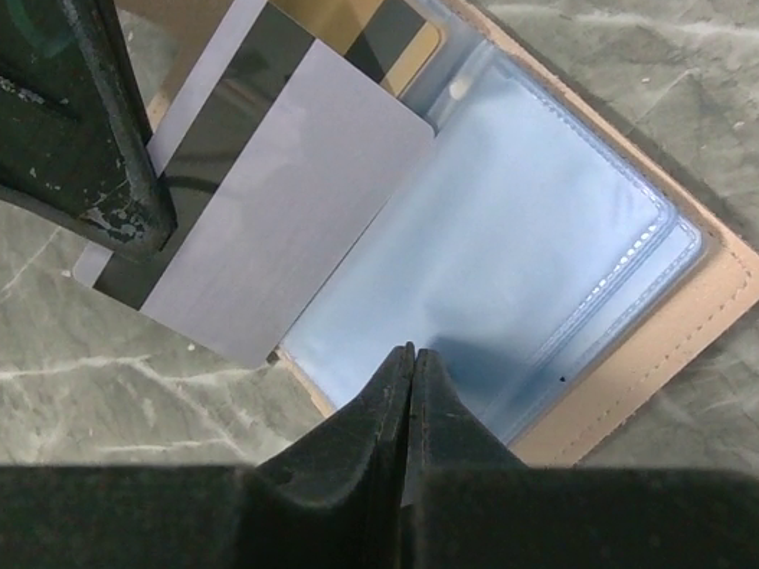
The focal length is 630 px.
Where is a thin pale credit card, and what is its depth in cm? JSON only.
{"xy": [285, 149], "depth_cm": 15.0}
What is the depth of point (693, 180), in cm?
13.3
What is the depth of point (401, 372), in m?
0.12
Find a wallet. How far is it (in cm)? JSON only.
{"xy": [540, 261], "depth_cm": 14.0}
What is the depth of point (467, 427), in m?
0.10
